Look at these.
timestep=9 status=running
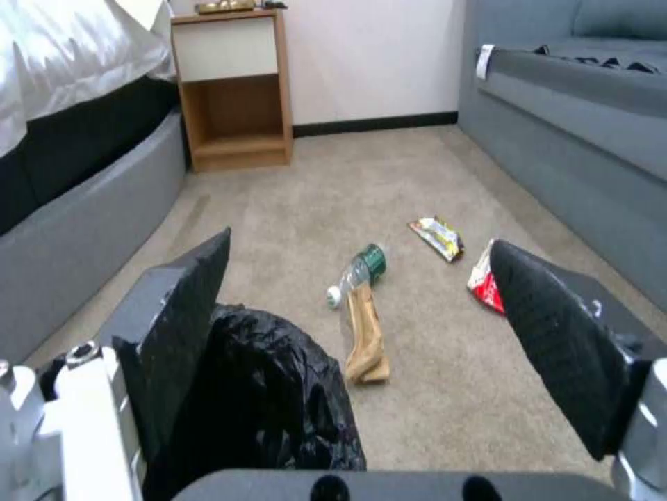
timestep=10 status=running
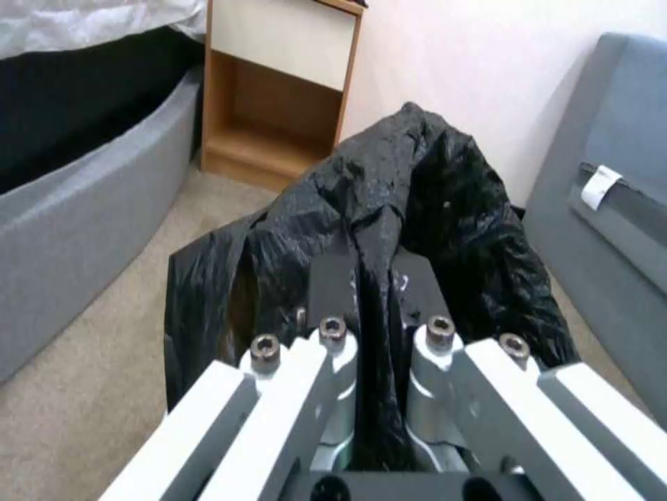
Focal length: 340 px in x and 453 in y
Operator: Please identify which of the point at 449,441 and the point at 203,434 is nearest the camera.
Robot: point at 203,434
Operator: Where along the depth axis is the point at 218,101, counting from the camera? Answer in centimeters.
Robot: 105.4
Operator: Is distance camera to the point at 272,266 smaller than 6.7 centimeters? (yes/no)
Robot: No
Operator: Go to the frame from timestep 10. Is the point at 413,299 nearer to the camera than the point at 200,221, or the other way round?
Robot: point at 413,299
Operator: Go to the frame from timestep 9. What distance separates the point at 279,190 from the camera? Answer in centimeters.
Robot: 122.5
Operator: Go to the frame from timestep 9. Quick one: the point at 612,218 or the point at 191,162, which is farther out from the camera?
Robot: point at 191,162
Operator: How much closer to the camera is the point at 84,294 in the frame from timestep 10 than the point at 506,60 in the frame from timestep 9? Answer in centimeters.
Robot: 56.2
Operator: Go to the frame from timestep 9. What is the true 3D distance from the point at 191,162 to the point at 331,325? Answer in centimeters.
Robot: 97.1
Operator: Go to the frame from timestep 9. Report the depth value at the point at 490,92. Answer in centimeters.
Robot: 126.3
